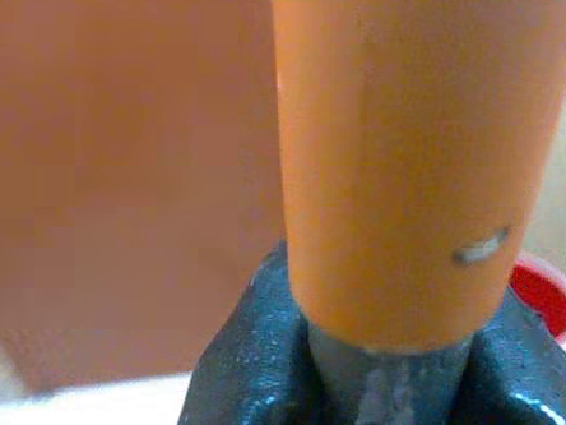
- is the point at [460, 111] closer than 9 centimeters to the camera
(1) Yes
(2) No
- (1) Yes
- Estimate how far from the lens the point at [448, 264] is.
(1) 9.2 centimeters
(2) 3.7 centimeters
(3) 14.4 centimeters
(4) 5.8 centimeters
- (4) 5.8 centimeters
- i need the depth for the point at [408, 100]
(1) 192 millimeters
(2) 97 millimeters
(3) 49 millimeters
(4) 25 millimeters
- (3) 49 millimeters
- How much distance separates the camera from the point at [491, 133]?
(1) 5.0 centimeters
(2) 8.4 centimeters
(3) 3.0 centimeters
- (1) 5.0 centimeters
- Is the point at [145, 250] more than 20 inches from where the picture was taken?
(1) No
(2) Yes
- (2) Yes
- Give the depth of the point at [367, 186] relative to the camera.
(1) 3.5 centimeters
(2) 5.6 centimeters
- (2) 5.6 centimeters
